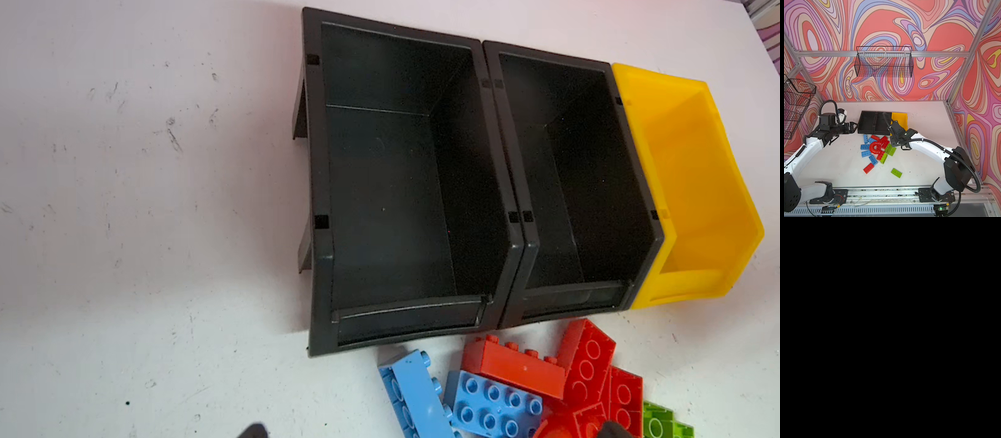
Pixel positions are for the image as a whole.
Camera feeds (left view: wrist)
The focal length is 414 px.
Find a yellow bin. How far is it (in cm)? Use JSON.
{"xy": [696, 173], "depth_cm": 39.3}
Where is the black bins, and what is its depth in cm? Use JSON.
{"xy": [317, 158], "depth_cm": 21.7}
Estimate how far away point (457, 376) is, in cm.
27.1
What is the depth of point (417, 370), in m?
0.250
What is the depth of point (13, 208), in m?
0.222
